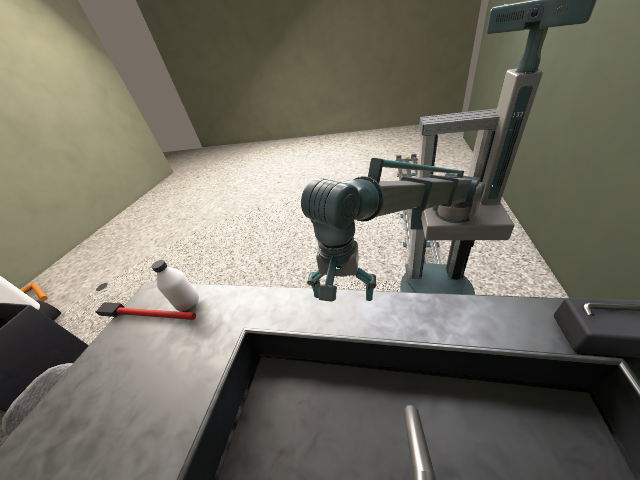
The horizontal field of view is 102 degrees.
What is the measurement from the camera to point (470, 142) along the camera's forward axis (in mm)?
3563

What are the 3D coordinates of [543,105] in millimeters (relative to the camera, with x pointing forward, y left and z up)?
(1947, -1690, 1017)

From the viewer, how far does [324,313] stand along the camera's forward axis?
0.901m

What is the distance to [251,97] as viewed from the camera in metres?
4.843

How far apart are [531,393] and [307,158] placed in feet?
13.368

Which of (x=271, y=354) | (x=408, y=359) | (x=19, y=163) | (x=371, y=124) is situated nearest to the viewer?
(x=408, y=359)

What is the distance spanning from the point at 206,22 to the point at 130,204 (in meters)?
3.201

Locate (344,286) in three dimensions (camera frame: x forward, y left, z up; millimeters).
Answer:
(2067, -197, -373)

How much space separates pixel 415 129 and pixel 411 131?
0.108m

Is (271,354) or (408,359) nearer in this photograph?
(408,359)

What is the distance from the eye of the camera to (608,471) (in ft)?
1.650

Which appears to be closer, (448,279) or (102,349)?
(102,349)

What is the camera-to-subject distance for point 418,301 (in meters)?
0.878

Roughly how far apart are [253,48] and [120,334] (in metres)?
4.918

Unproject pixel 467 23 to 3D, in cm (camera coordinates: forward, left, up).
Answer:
(367.5, -210.6, 309.1)

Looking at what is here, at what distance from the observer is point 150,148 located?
168.98 inches

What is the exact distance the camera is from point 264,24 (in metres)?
4.093

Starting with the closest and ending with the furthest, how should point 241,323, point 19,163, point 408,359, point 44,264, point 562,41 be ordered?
point 408,359
point 241,323
point 562,41
point 19,163
point 44,264

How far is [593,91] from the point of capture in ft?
4.876

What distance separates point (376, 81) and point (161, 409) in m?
4.975

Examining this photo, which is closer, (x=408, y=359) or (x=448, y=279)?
(x=408, y=359)

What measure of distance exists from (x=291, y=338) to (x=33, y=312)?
5.844 feet

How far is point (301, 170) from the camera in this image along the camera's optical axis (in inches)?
154.28
